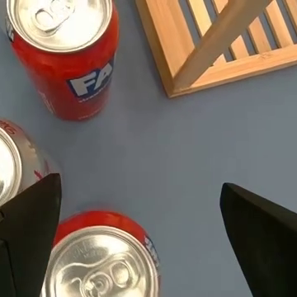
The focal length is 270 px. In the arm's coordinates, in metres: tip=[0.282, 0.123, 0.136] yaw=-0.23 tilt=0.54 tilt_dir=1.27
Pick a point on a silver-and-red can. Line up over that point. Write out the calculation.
Silver-and-red can: at (99, 260)
Spot straight below the gripper: (125, 196)
Error right in the image ≈ -0.019 m
Error up in the image ≈ -0.031 m
Image right, in the arm's axes = (cos(yaw), sin(yaw)) = (cos(-0.23), sin(-0.23)) = (0.974, -0.228)
Image up, in the arm's axes = (-sin(yaw), cos(yaw)) = (0.228, 0.974)
Move = error right × image right + error up × image up = -0.019 × (0.974, -0.228) + (-0.031) × (0.228, 0.974) = (-0.026, -0.026) m
Goal = tip + move = (0.282, 0.123) + (-0.026, -0.026) = (0.256, 0.097) m
Distance to move = √((-0.026)² + (-0.026)²) = 0.037 m
Lined up before moving (within 0.02 m)? 0.037 ≥ 0.02, so no
